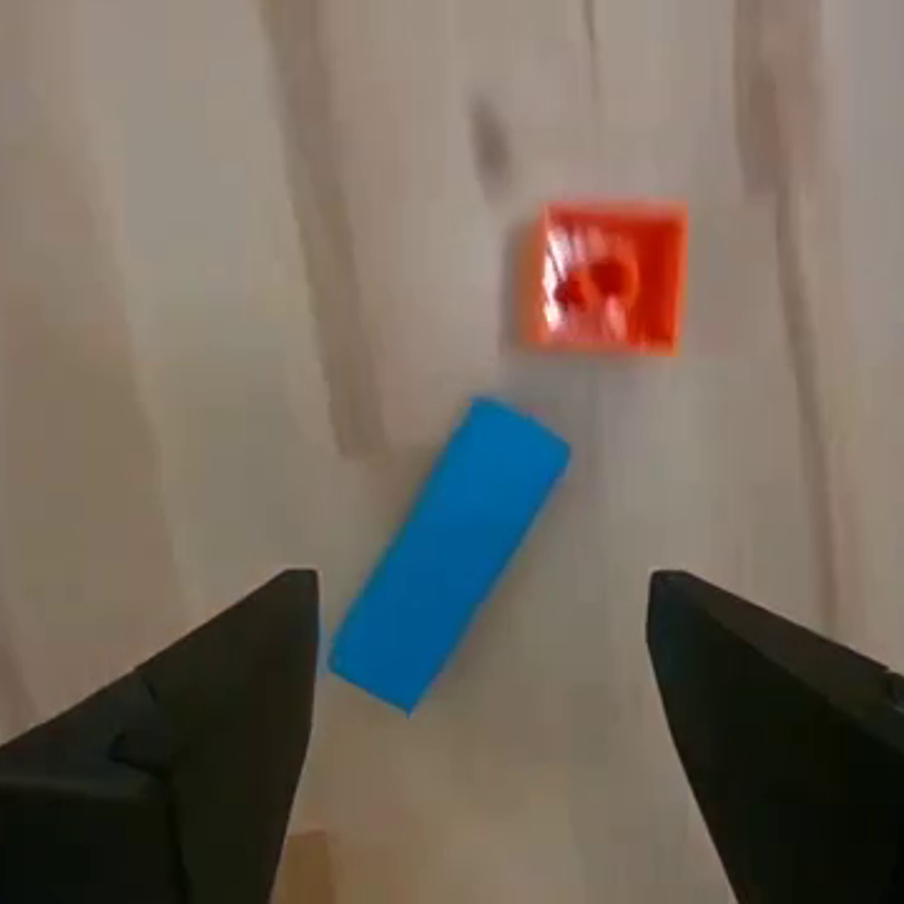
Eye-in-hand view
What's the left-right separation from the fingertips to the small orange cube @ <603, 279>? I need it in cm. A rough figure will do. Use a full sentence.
The side offset from the fingertips to the small orange cube @ <603, 279> works out to 3 centimeters right.
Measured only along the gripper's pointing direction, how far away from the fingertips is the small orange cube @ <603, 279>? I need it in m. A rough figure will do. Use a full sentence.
The remaining forward travel before the fingers are even with the small orange cube @ <603, 279> is 0.09 meters.
